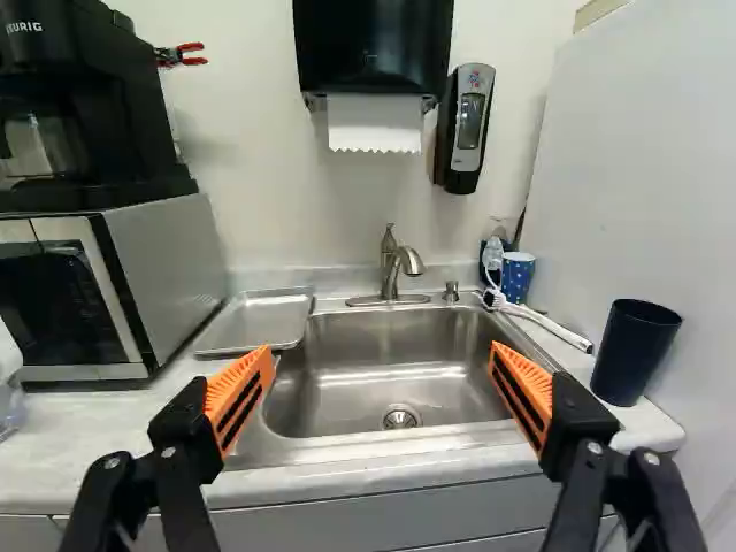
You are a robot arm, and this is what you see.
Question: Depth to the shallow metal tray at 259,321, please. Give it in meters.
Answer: 0.725 m from the camera.

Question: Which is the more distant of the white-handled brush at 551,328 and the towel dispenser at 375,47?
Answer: That's the white-handled brush.

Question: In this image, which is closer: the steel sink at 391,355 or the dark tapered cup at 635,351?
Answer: The dark tapered cup sits closer.

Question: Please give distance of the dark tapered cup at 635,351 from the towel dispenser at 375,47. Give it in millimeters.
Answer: That's roughly 678 mm.

